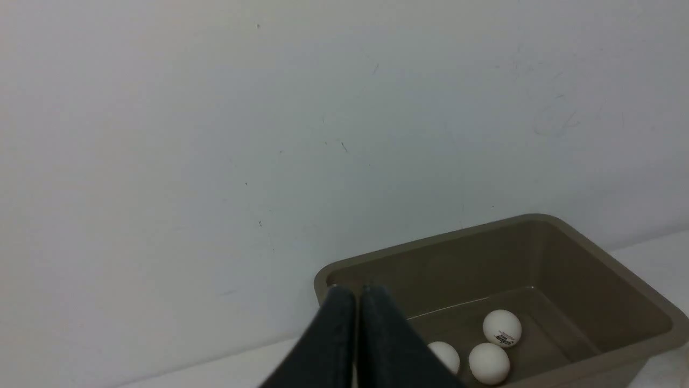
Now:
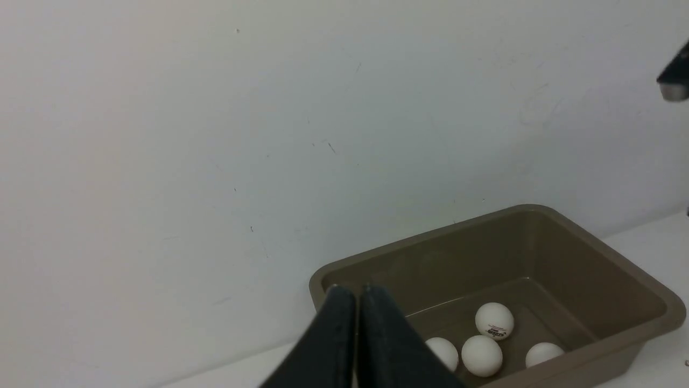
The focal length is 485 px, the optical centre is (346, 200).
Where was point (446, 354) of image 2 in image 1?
[448, 358]
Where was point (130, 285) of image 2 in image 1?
[136, 274]
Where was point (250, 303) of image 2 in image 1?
[254, 297]
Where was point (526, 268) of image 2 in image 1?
[531, 277]
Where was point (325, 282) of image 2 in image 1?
[330, 280]
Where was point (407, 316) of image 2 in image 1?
[409, 318]
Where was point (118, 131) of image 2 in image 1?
[133, 119]
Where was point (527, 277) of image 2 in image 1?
[532, 286]
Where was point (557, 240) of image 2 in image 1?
[565, 250]
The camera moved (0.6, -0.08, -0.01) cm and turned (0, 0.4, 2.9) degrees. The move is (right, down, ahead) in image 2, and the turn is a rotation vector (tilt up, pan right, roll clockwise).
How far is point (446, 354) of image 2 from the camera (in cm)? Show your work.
Match in image 1: (448, 358)
Lens distortion: small
Corrected for the turn = (448, 358) rotated by (0, -0.4, -2.9) degrees = (452, 352)
Parallax in x = 452 - 446 = 6 px, too small to triangulate
Estimated depth ≈ 48.2 cm
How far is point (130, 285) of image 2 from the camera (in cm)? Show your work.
Match in image 1: (136, 274)
Lens distortion: small
Corrected for the turn = (136, 274) rotated by (0, -0.4, -2.9) degrees = (136, 285)
Parallax in x = 136 - 130 = 6 px, too small to triangulate
Estimated depth ≈ 49.8 cm
